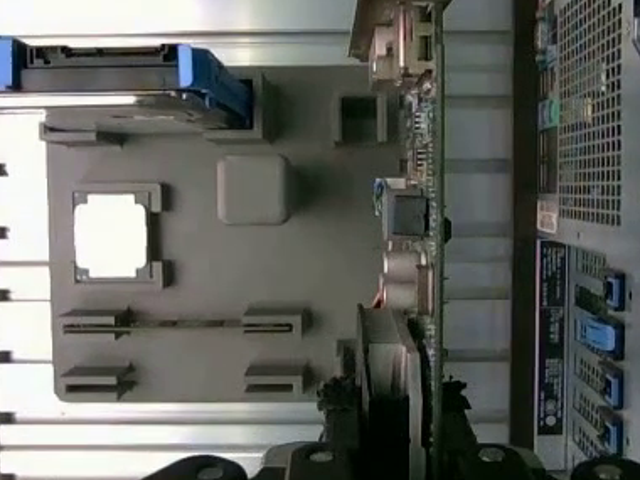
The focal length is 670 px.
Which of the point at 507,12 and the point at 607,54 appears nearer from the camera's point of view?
the point at 607,54

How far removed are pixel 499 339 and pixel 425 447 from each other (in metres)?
0.301

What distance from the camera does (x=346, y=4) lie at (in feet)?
1.327

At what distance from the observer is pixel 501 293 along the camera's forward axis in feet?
1.352

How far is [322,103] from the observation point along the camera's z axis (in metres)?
0.406

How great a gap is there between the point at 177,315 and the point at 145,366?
38mm

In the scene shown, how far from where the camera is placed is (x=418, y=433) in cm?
12.7

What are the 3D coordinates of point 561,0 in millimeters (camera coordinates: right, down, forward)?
(127, -126, 337)

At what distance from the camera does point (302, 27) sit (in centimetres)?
40.8

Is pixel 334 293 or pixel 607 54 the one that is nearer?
pixel 607 54

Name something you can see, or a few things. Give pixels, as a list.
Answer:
- gpu (408, 187)

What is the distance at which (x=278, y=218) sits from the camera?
0.892 feet

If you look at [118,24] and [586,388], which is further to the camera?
[118,24]

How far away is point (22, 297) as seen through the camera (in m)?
0.437

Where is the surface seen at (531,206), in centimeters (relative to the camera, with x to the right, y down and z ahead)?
(12.7, -2.0, 39.1)

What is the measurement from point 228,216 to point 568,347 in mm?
237

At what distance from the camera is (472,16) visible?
399 millimetres
